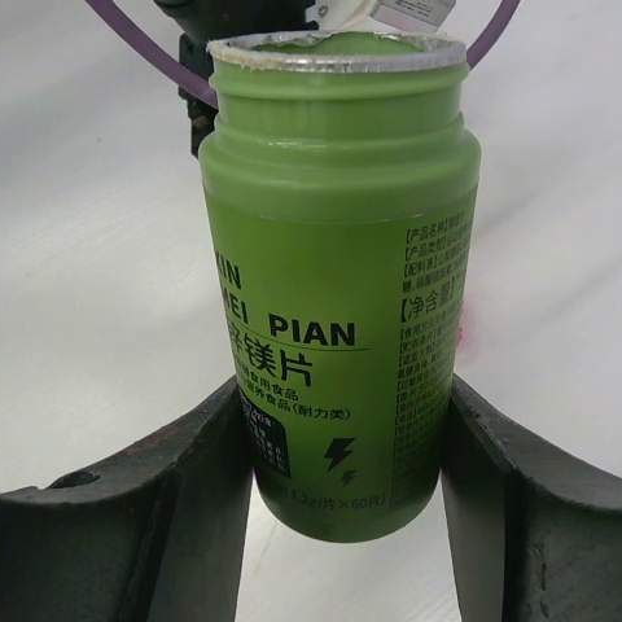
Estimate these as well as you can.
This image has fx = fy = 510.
How long would the green plastic bottle at 340,158 be if I held it up to a ruler (inches)? Reply in plain English.
Answer: End to end, the green plastic bottle at 340,158 spans about 4 inches.
Planning a pinch grasp: is the green plastic bottle at 340,158 narrower than the 2.2 inches finger gap? Return a boolean.
Answer: True
Estimate depth: the green plastic bottle at 340,158. I need it in inches. Reply in plain English.
Answer: The distance between the camera and the green plastic bottle at 340,158 comes out to 3 inches.
